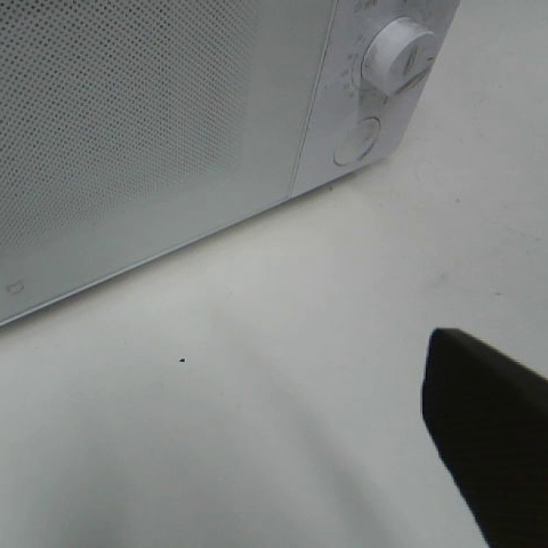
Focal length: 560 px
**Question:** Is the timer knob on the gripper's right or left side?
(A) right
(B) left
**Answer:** A

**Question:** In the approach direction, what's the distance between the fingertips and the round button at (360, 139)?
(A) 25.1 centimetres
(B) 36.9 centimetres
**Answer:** A

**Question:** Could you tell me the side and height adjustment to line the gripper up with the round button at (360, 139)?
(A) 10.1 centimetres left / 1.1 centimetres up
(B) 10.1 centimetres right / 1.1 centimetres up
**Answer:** B

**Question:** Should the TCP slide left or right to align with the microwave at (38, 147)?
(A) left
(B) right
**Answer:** A

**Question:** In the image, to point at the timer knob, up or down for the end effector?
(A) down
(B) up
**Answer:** B

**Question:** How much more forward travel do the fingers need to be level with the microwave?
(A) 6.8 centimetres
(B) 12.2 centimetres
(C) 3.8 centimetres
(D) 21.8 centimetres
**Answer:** B

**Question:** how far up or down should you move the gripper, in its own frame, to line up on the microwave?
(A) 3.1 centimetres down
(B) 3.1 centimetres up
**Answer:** B

